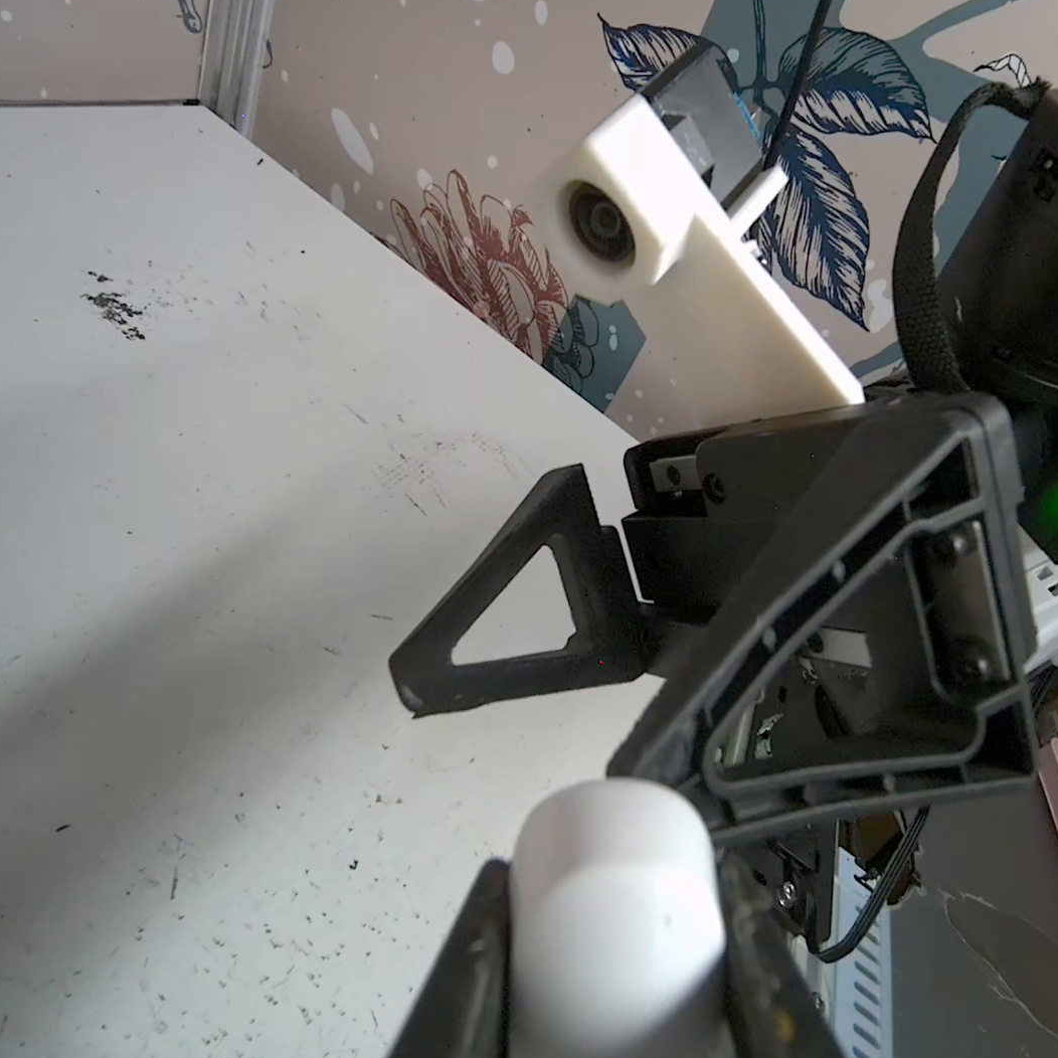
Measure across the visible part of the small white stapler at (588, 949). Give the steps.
True size ~ 2.3 cm
Endpoints: (511, 949), (725, 949)
Size in pixels = 725 - 511 = 214 px
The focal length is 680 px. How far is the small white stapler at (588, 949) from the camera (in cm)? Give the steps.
Distance from the camera = focal length * true size / size in pixels = 680 * 2.3 / 214 = 7.3 cm
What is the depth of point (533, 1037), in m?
0.070
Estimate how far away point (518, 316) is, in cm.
73.4
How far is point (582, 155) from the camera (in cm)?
13.7
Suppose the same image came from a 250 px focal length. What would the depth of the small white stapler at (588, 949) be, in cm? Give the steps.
Distance from the camera = focal length * true size / size in pixels = 250 * 2.3 / 214 = 2.7 cm
